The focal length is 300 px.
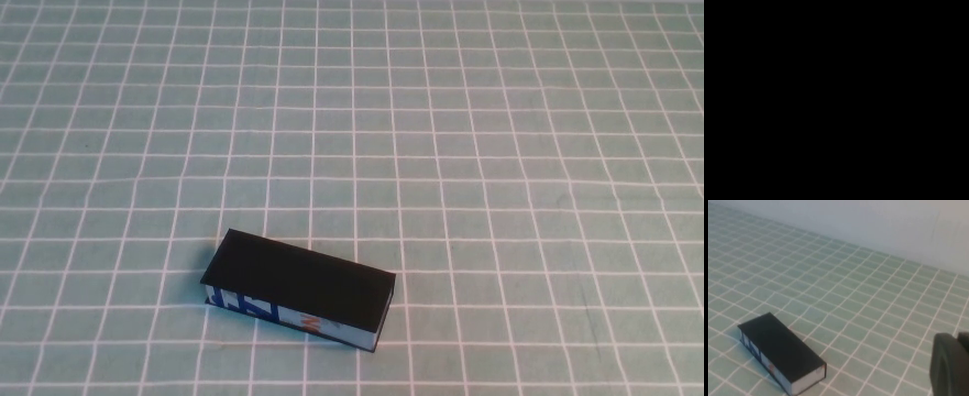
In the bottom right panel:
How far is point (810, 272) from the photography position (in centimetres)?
80.5

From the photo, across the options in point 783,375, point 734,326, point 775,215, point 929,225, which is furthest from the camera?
point 775,215

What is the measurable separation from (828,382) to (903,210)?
0.51 metres

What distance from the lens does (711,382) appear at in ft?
1.64

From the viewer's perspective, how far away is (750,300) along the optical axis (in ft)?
2.25

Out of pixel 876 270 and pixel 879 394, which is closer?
pixel 879 394

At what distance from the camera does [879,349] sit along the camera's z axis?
58.6cm

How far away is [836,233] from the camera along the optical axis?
951 millimetres

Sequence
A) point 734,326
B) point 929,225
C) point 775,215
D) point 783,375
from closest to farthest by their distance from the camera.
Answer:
point 783,375 → point 734,326 → point 929,225 → point 775,215

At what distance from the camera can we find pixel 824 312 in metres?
0.67

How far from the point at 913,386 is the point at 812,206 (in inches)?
25.59

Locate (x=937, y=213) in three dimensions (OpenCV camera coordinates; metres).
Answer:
(0.247, -0.212, 0.759)

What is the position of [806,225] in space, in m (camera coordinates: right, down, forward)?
(-0.103, -0.236, 0.994)

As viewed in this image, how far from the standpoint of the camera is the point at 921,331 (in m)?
0.64

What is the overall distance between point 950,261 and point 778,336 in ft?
1.68

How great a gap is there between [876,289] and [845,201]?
0.29m

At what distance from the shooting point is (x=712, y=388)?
489 millimetres

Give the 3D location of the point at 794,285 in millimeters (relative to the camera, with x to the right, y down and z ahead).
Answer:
(-107, -29, 745)

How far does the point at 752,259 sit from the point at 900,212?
1.387ft

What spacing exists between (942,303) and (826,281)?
0.29 meters

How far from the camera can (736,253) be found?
866mm

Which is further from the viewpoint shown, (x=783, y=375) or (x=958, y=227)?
(x=958, y=227)

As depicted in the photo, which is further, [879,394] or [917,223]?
[917,223]
